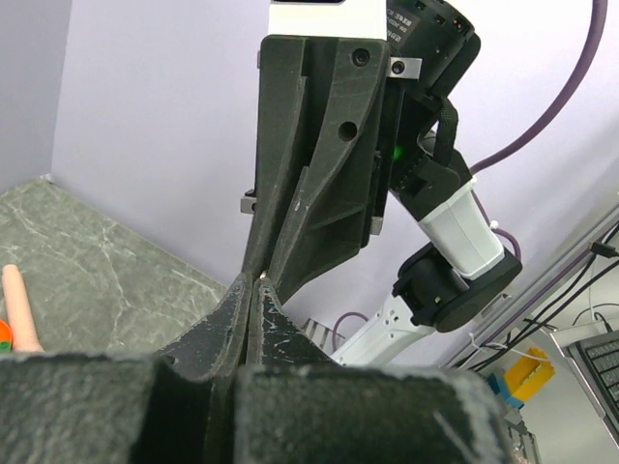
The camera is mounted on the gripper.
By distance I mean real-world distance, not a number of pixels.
Query: How far off is the point at (345, 25) from the point at (330, 283)? Tell me briefly.
Result: Close to 0.746 m.
Query: Is the separation between the point at (348, 119) and the camera under 0.3 m?
Result: Yes.
Query: What's the distance to the point at (345, 25) from the camera position? Tell me briefly.
Result: Close to 0.184 m.
Query: How distant is the point at (348, 119) from the point at (57, 63)? Tell me briefly.
Result: My estimate is 0.869 m.
